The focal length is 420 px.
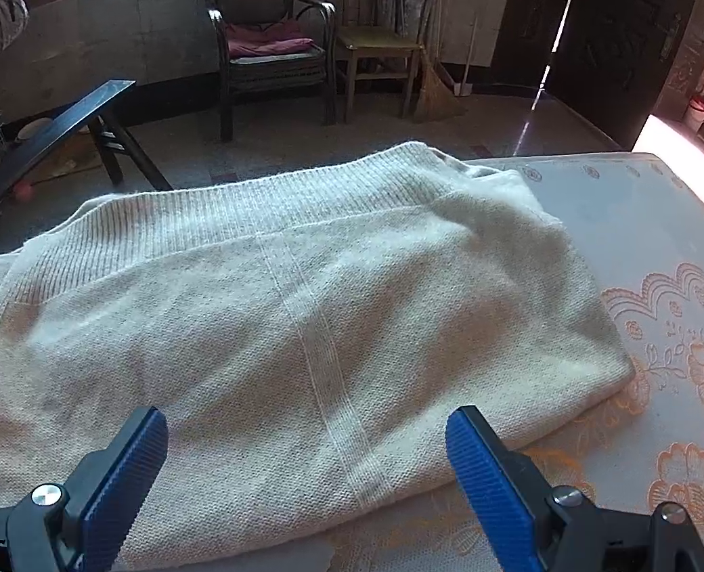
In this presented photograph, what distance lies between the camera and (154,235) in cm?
26.4

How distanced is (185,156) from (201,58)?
638 millimetres

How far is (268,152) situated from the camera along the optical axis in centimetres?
175.9

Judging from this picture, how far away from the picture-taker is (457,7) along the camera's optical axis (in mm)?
1984

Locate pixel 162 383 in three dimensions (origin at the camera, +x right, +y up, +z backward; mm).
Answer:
(-103, -54, -208)

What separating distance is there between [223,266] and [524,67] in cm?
302.5

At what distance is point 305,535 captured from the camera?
183mm

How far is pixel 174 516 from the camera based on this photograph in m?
0.17

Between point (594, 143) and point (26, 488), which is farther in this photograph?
point (594, 143)

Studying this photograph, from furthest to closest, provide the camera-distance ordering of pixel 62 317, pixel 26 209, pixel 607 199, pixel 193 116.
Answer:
1. pixel 193 116
2. pixel 26 209
3. pixel 607 199
4. pixel 62 317

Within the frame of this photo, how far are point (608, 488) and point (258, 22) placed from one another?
7.191ft

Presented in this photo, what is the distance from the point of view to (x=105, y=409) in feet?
0.64

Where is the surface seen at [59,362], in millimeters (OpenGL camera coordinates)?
(-171, -45, -199)

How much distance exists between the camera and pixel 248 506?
0.589 ft

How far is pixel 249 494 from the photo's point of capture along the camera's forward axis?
184 mm

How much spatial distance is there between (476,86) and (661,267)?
256.9 centimetres

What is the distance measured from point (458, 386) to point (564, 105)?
3.29 metres

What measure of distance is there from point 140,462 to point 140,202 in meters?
0.24

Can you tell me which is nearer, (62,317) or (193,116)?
(62,317)

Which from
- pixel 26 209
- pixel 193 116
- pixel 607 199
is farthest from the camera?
pixel 193 116

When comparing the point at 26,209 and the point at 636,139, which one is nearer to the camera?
the point at 26,209

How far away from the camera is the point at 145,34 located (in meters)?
1.61

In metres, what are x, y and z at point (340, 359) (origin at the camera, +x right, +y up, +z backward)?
(-0.006, -0.041, -0.234)
